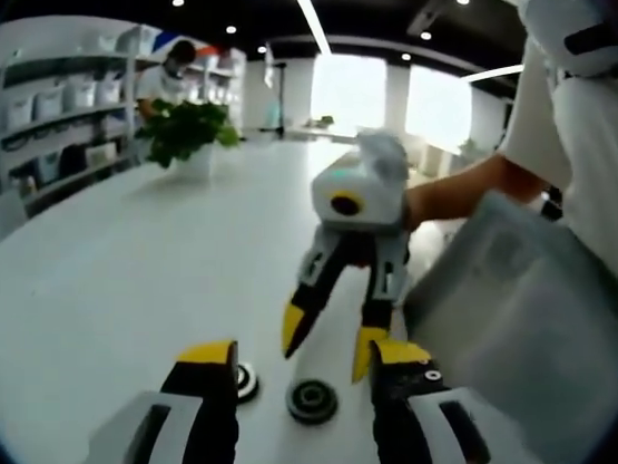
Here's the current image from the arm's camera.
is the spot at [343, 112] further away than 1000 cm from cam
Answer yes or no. No
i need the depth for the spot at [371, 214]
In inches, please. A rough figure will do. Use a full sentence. Looking through the camera, the spot at [371, 214] is about 7 in away.
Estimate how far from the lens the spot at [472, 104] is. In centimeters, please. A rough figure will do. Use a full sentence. The estimated depth of the spot at [472, 104] from the camera is 388 cm.
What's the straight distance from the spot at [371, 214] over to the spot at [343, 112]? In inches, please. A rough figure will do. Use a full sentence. The actual distance between the spot at [371, 214] and the spot at [343, 112] is close to 204 in.
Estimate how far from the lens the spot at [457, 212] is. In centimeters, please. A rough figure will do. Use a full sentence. The camera is separated from the spot at [457, 212] by 29 cm.
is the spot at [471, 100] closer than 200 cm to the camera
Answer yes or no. No
